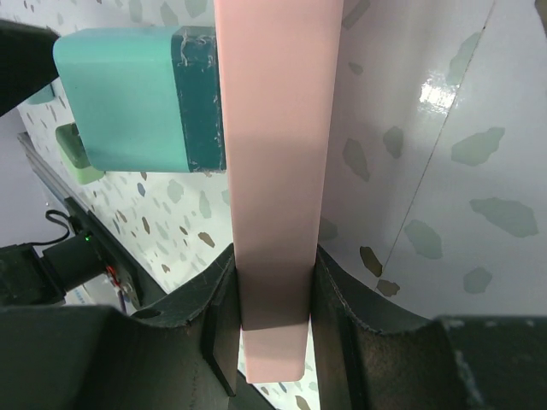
[request] Depth of the spot at [520, 293] from the viewer?
(1) 9.9cm
(2) 20.1cm
[reply] 1
[request] Tell me if the spot at [7, 120] is farther away than the spot at [353, 59].
(1) Yes
(2) No
[reply] 1
[request] Which lies at a shorter distance from the camera: the spot at [442, 272] or the spot at [498, 87]?
(1) the spot at [498, 87]
(2) the spot at [442, 272]
[reply] 1
[request] please estimate depth for the spot at [239, 232]
(1) 10.4cm
(2) 20.3cm
(3) 5.3cm
[reply] 1
[request] What depth would a depth sensor at the camera report for the spot at [506, 237]?
(1) 5.8cm
(2) 2.1cm
(3) 3.5cm
(4) 9.4cm
[reply] 4
